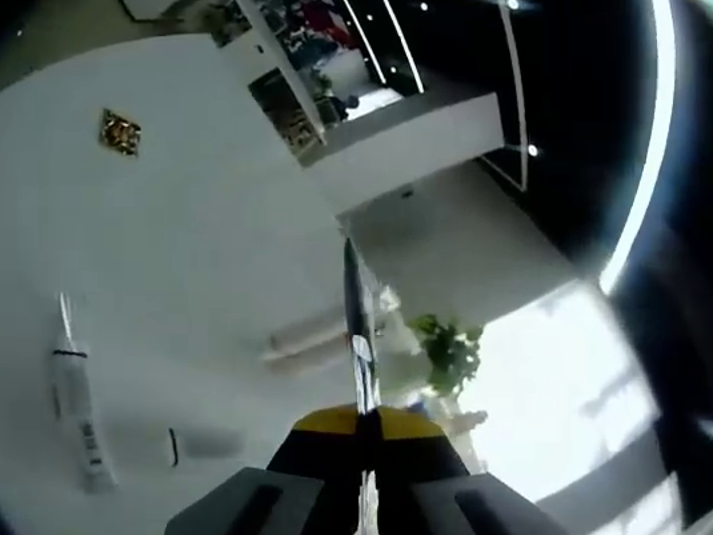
depth from camera for point (435, 319)
Answer in m.

1.16

Which is nearer in depth, point (315, 110) or point (436, 376)?

point (436, 376)

distance camera point (293, 87)
Answer in m.

1.82

Range to point (189, 104) (m)?

0.38

From this vantage point, how far off is point (599, 216) (m)?

1.89

What is the depth value of point (336, 162) (m)?

2.52

